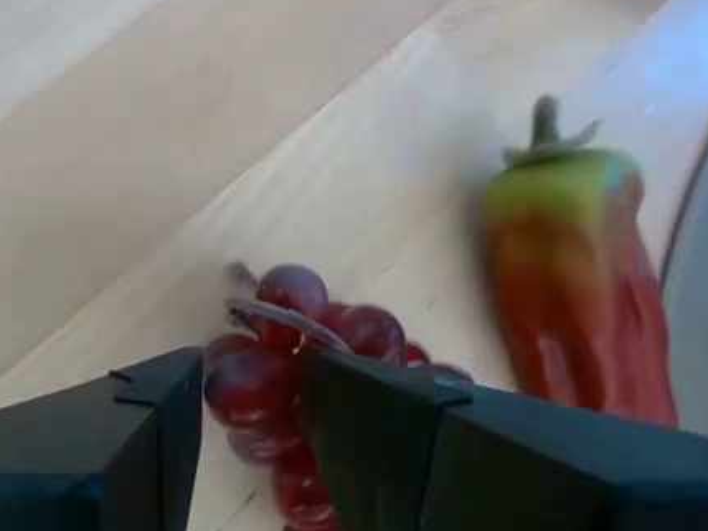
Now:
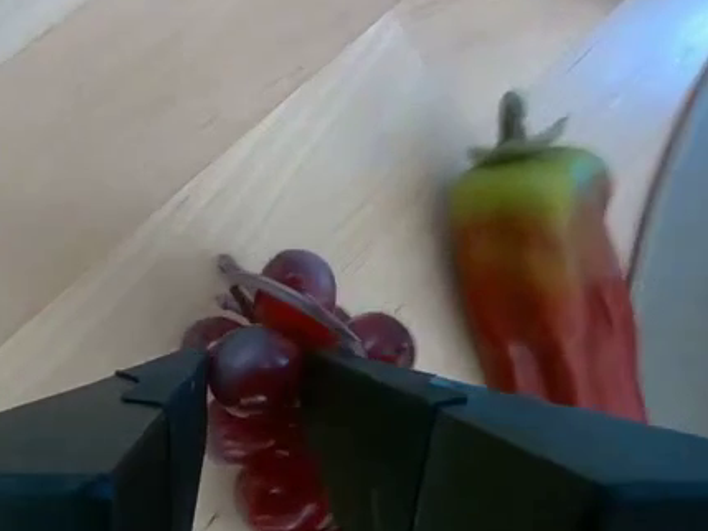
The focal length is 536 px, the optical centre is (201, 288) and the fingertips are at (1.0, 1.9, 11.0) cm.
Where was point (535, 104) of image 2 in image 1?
[568, 107]
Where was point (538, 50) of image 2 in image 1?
[574, 57]
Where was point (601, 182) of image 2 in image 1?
[633, 182]
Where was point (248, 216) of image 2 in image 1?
[283, 221]
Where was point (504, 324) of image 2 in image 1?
[534, 320]
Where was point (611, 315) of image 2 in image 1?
[641, 312]
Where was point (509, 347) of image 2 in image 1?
[539, 342]
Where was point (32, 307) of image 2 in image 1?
[77, 302]
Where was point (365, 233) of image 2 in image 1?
[398, 234]
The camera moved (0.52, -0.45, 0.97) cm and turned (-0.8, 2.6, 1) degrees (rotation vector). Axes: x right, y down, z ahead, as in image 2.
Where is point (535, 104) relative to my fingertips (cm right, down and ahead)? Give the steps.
In image 1: (568, 107)
Lens distortion: small
Corrected for the turn = (568, 107) rotated by (0.8, -2.6, -1) degrees = (532, 98)
Disparity in y = 98 - 104 = -6 px, too small to triangulate
Depth ≈ 17.7 cm
Right of the camera ≈ 11.2 cm
Down from the camera ≈ -6.1 cm
From the fingertips = (right, down, depth) - fingertips = (11.2, -6.1, 17.7) - (1.0, 1.9, 11.0) = (10.2, -8.0, 6.7) cm
If I closed now, would that point be between the fingertips? no
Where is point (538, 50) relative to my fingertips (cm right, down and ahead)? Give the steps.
In image 1: (574, 57)
Lens distortion: small
Corrected for the turn = (574, 57) rotated by (0.8, -2.6, -1) degrees = (537, 49)
Disparity in x = 537 - 538 = -1 px, too small to triangulate
Depth ≈ 17.5 cm
Right of the camera ≈ 11.2 cm
Down from the camera ≈ -7.9 cm
From the fingertips = (right, down, depth) - fingertips = (11.2, -7.9, 17.5) - (1.0, 1.9, 11.0) = (10.2, -9.8, 6.5) cm
If I closed now, would that point be between the fingertips? no
